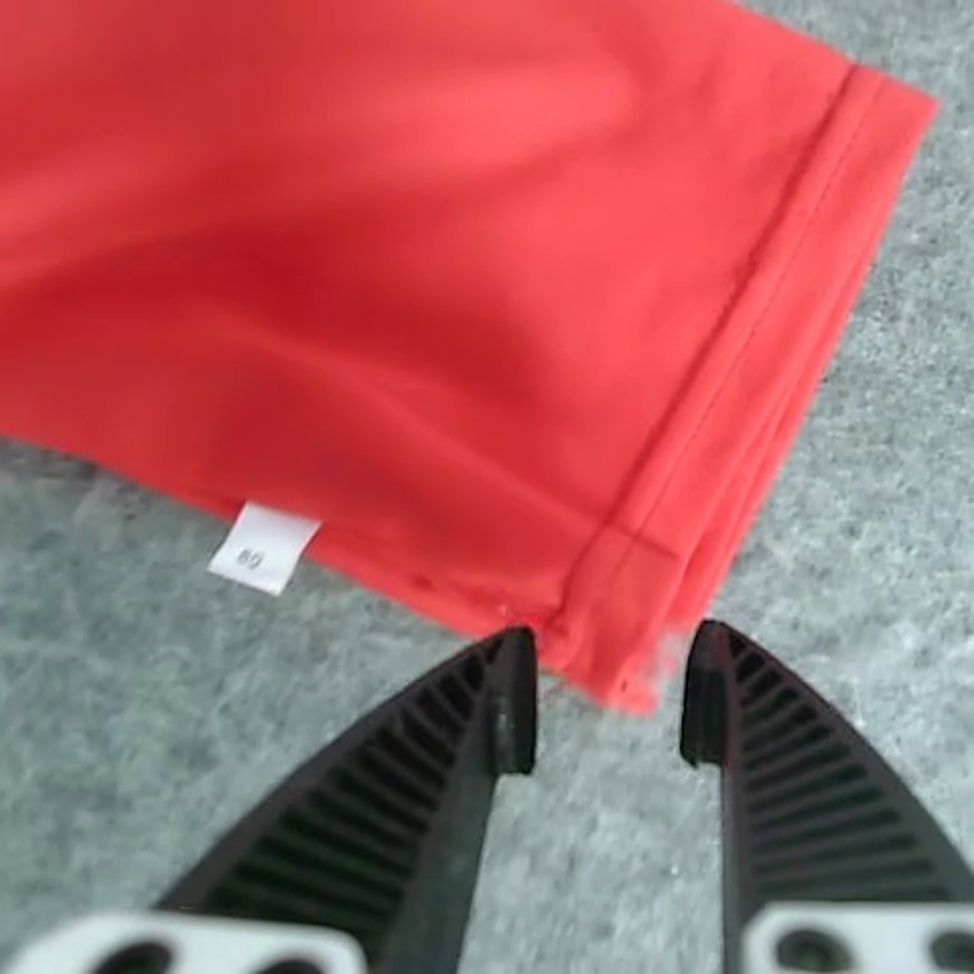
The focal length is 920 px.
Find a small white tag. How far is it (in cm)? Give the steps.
Position in the image: (264, 550)
Edges: (242, 583), (281, 514)
Size in pixels = √((281 - 242)² + (583 - 514)²) = 79 px
Actual size ≈ 1.6 cm
Distance = focal length · actual size / size in pixels = 920 · 1.6 / 79 = 18.6 cm
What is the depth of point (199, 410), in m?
0.188
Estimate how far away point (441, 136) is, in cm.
18.9
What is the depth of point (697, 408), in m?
0.189
